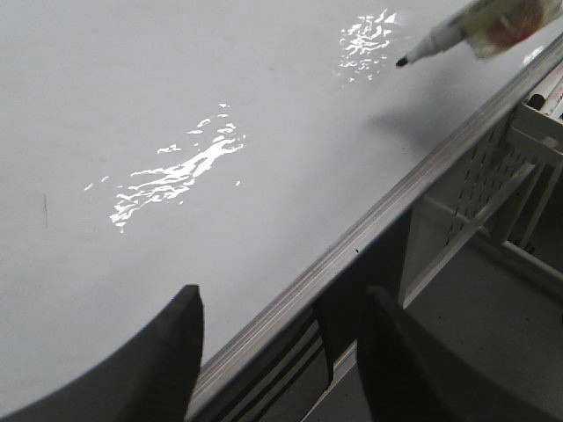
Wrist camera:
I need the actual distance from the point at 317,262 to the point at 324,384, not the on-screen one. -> About 14.1 in, straight-line.
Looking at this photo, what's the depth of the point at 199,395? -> Roughly 10.0 in.
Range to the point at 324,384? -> The depth is 22.9 in.
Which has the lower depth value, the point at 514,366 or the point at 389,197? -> The nearer one is the point at 389,197.
